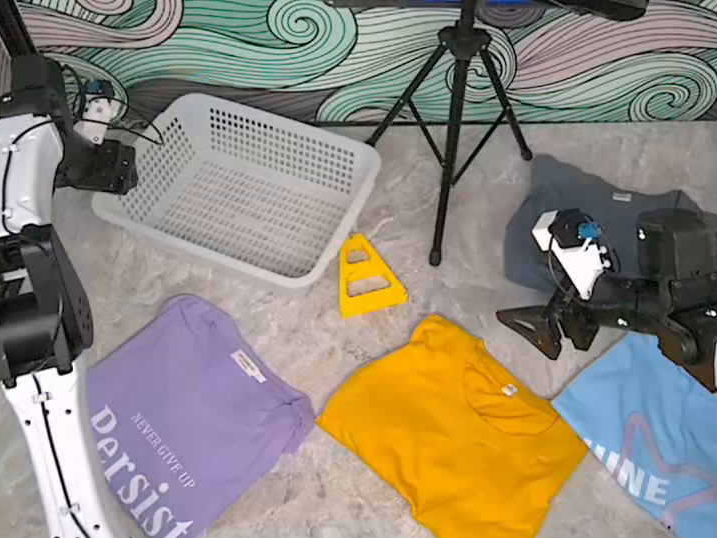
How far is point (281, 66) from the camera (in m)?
1.190
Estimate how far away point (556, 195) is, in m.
1.088
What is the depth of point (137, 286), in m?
1.037
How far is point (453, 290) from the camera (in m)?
1.037
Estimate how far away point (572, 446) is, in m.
0.879
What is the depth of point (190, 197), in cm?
112.7
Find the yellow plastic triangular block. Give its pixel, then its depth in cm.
(368, 285), 102.6 cm
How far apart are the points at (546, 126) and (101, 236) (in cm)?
75.0
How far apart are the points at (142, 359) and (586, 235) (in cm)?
59.3
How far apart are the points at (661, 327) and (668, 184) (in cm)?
55.5
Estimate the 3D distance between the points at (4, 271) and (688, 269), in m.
0.621
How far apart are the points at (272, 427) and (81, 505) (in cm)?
27.0
